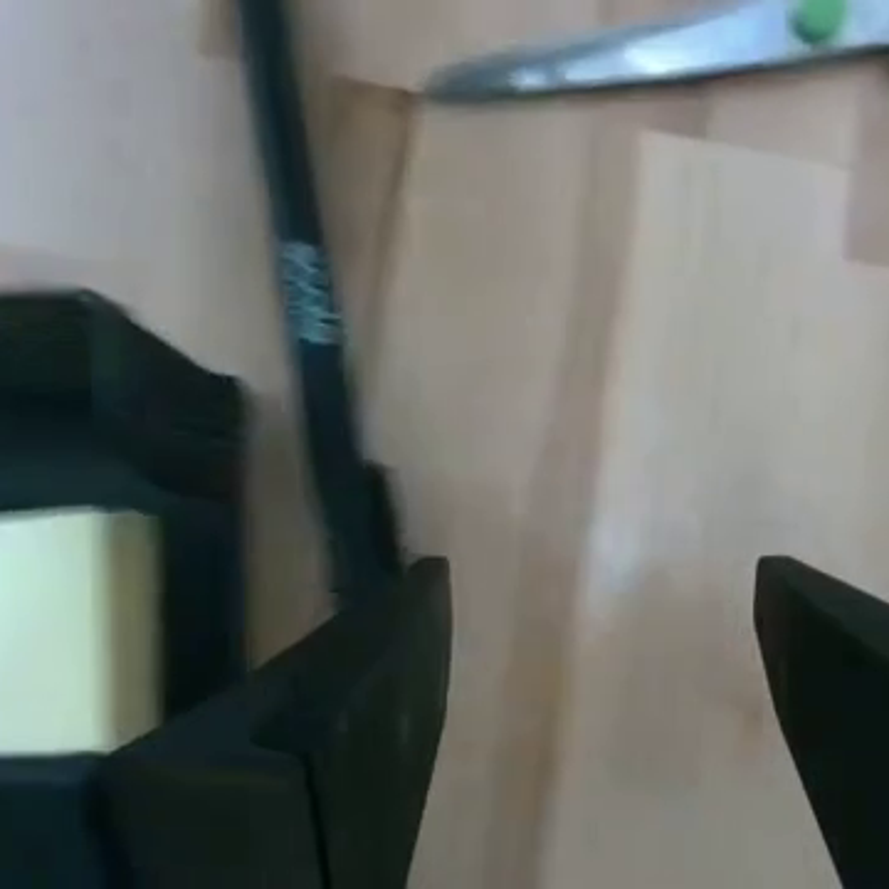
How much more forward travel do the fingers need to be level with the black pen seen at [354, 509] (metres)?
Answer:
0.031
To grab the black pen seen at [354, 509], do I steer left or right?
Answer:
left
